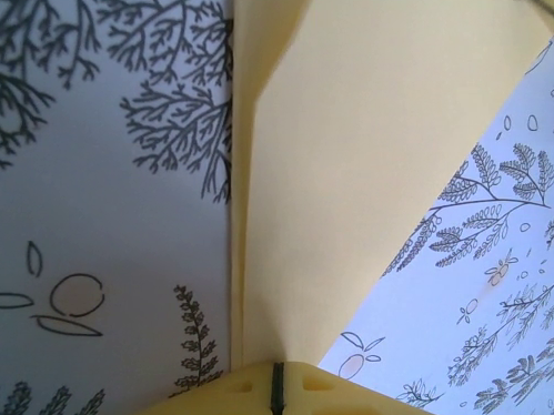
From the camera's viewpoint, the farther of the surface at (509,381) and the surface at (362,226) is the surface at (509,381).
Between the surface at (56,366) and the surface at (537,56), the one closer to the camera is the surface at (56,366).
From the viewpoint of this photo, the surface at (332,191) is 8.2 centimetres away.
